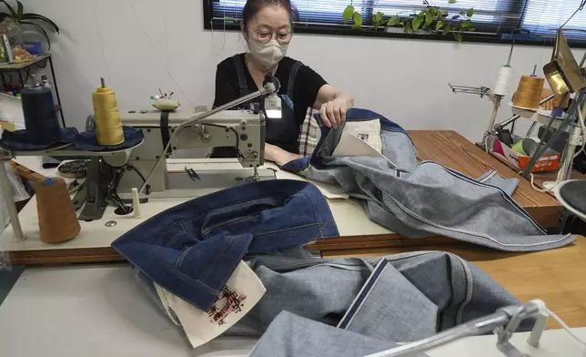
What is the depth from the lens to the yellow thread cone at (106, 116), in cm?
95.6
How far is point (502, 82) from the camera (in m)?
1.870
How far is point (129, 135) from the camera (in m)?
0.989
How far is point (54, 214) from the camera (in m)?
0.964
